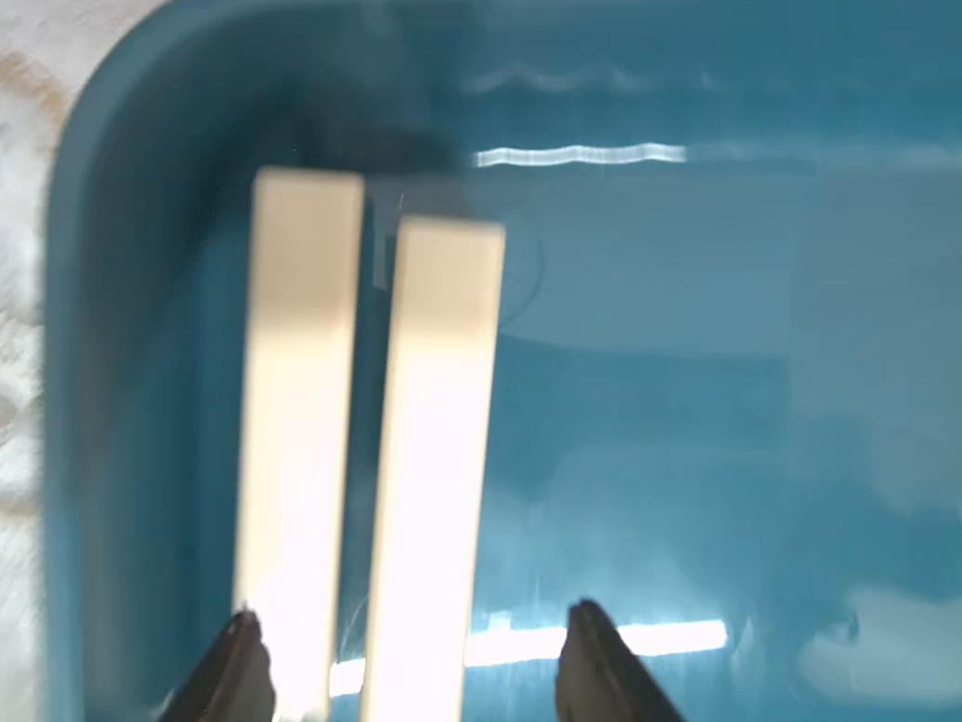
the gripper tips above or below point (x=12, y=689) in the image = above
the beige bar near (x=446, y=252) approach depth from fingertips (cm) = 7.5
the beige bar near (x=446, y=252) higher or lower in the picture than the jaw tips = higher
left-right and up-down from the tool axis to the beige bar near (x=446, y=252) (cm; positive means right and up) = [0.7, 2.3]
